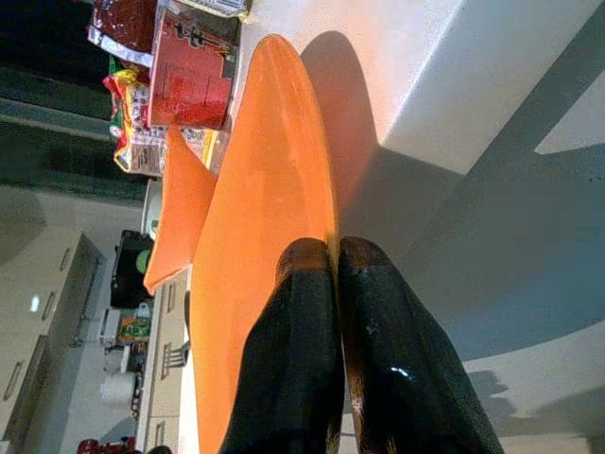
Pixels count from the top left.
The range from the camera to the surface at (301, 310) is 6.5 cm.
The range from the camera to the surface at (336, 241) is 9.4 cm.
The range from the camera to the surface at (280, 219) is 16.7 cm.
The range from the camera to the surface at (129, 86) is 53.0 cm.
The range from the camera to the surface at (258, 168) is 19.5 cm.
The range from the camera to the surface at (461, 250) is 16.9 cm.
